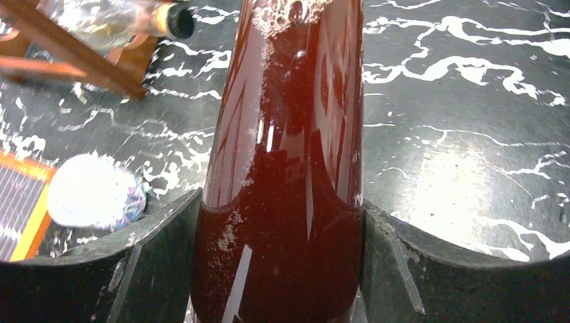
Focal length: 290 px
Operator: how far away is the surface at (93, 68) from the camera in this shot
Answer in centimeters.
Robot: approximately 26.2 centimeters
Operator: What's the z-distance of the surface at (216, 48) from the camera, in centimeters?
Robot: approximately 30.9 centimeters
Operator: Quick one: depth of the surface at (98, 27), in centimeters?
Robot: approximately 29.4 centimeters
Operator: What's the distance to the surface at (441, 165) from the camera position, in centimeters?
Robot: approximately 22.2 centimeters
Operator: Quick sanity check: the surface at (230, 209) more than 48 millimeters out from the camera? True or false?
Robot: true
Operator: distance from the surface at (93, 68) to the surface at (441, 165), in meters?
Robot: approximately 0.310 meters
